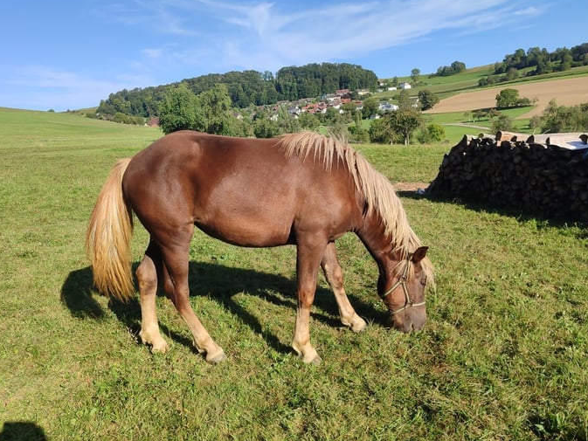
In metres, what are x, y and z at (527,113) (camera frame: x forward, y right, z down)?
(50.25, 31.04, -14.27)

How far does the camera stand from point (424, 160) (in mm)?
16401

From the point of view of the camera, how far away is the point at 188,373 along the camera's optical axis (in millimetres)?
3433

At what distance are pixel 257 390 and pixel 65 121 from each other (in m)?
80.5

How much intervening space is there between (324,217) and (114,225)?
2.11 m

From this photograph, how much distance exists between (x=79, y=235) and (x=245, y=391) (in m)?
6.33

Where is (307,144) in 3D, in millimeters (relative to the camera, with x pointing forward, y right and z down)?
(3611, 133, -731)

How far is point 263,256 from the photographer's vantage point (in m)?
6.55

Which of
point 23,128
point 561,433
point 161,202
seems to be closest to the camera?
point 561,433

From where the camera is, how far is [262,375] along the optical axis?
132 inches

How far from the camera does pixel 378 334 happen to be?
12.8 feet

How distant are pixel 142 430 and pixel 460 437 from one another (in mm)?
2323

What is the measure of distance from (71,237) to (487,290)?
7.69 m

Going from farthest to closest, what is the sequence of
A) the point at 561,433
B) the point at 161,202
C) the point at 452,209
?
1. the point at 452,209
2. the point at 161,202
3. the point at 561,433

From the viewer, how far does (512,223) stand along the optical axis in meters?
7.45

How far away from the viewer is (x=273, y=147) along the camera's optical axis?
361cm

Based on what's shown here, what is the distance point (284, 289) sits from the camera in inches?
207

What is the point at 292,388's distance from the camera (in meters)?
3.18

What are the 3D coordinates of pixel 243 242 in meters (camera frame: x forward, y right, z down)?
(3.59, -0.49, 0.21)

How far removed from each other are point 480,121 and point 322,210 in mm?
58992

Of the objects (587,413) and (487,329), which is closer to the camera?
(587,413)

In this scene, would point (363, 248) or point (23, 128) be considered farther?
point (23, 128)

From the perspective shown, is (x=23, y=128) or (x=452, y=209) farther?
(x=23, y=128)
